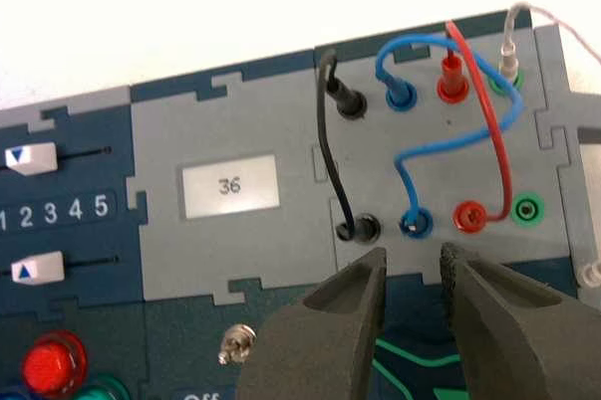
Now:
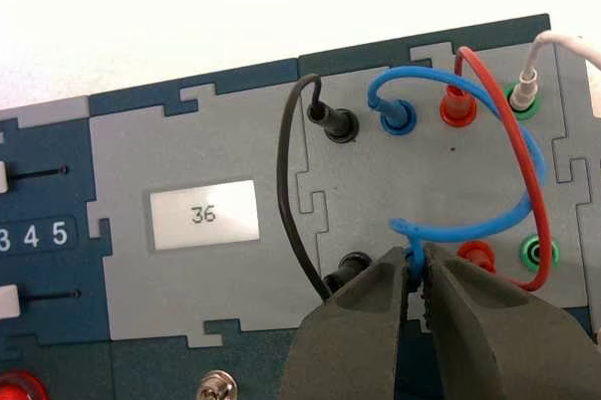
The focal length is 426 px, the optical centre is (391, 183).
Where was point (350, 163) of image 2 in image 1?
[359, 137]
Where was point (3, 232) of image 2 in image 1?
[51, 206]
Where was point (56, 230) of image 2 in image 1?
[98, 203]
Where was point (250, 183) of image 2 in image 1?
[271, 157]
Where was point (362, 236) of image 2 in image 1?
[370, 199]
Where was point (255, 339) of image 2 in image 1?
[274, 296]
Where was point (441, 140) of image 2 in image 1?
[438, 115]
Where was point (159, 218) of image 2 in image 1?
[190, 190]
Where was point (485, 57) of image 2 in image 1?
[475, 42]
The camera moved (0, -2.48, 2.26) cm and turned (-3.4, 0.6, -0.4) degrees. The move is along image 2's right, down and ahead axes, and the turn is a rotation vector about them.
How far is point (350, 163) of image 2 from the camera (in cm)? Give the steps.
In image 1: (359, 137)
Lens distortion: small
Without the rotation = (359, 137) rotated by (3.4, -0.6, 0.4) degrees = (355, 111)
Disparity in y = 111 - 163 = -52 px
Pixels from centre = 111 - 183 = -72 px
Depth = (focal length × move down - pixels from centre × move ahead) / disparity = (426 × (-2.48) - (-72) × 2.26) / (-52) = (-1056.48 - (-162.72)) / (-52) = -893.76 / (-52) = 17.2 cm
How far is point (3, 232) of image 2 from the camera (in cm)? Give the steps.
In image 1: (51, 206)
Lens distortion: small
Without the rotation = (51, 206) rotated by (3.4, -0.6, 0.4) degrees = (44, 178)
Disparity in y = 178 - 232 = -54 px
Pixels from centre = 178 - 183 = -5 px
Depth = (focal length × move down - pixels from centre × move ahead) / disparity = (426 × (-2.48) - (-5) × 2.26) / (-54) = (-1056.48 - (-11.3)) / (-54) = -1045.18 / (-54) = 19.4 cm
